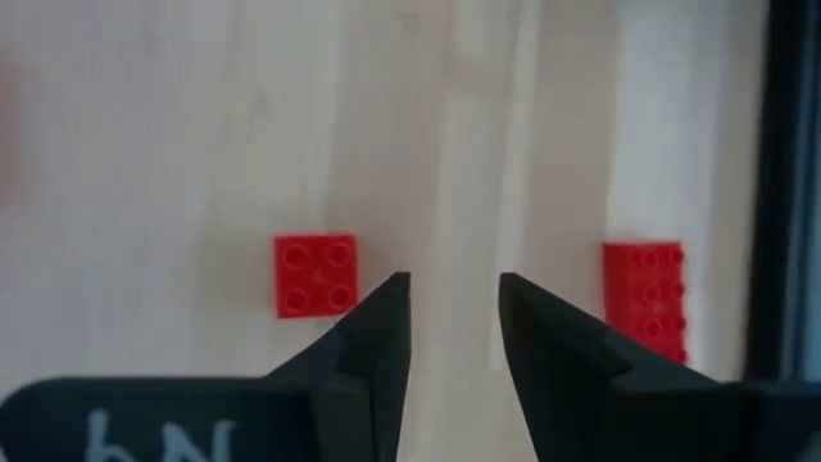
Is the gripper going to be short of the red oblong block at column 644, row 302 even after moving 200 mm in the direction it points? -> no
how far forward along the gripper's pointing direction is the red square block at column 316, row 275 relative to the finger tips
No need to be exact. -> 47 mm
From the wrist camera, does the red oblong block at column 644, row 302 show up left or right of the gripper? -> right
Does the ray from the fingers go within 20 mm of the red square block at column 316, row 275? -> no
